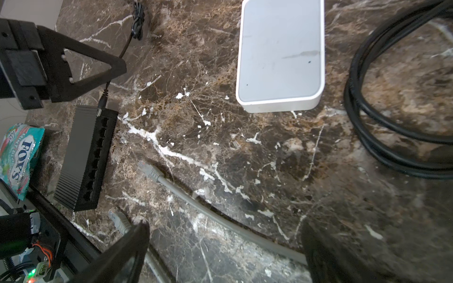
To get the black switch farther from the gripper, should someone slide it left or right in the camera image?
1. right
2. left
2. left
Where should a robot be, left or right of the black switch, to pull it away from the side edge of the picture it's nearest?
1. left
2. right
2. right
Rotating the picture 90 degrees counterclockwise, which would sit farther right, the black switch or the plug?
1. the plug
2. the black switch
2. the black switch
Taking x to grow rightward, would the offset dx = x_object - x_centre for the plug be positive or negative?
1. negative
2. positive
1. negative
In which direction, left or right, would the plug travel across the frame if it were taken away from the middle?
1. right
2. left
2. left
